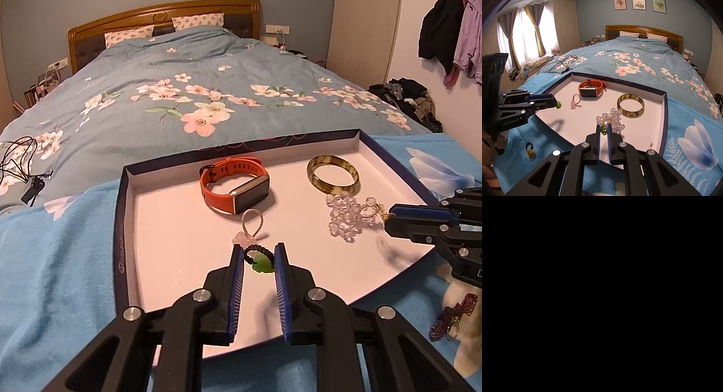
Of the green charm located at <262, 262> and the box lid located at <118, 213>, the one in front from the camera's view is the green charm.
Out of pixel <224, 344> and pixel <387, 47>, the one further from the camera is pixel <387, 47>.
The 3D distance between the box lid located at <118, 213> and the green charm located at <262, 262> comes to 124 mm.
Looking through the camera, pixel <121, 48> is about 1314 mm away.
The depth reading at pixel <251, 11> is 1614 mm.
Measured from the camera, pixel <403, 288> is 148 mm away.
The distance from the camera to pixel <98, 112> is 501 mm.
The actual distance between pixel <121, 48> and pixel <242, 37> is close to 1059 mm.
